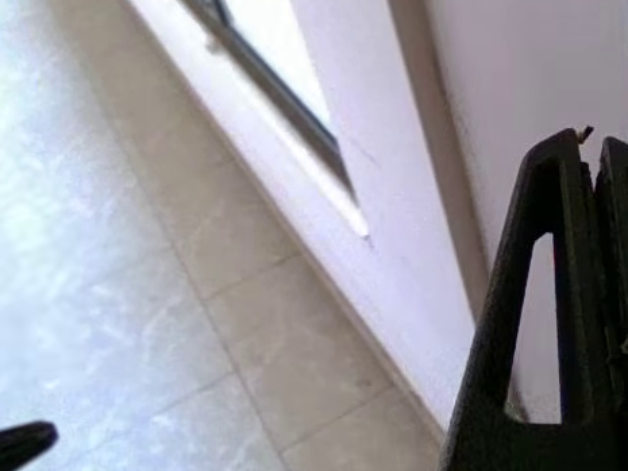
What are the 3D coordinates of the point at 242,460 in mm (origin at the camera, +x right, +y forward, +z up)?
(-135, 1955, -474)

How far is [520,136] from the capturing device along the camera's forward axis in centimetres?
75.4

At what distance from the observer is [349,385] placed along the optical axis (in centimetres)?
198.4

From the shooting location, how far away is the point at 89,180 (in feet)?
9.831

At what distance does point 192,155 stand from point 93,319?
2.157ft

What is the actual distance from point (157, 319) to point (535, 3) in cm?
190.5

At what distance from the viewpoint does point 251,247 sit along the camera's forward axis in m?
2.471

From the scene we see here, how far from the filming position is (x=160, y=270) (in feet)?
8.349

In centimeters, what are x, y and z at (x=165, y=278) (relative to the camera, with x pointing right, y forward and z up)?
(-37.5, 250.6, -11.2)

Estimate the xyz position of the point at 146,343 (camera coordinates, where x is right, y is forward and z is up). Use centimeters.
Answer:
(-39.5, 235.2, -26.6)

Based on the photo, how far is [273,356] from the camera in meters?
2.149

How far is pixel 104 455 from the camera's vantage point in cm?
213.2

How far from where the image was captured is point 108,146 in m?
3.116

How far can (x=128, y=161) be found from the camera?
9.862ft
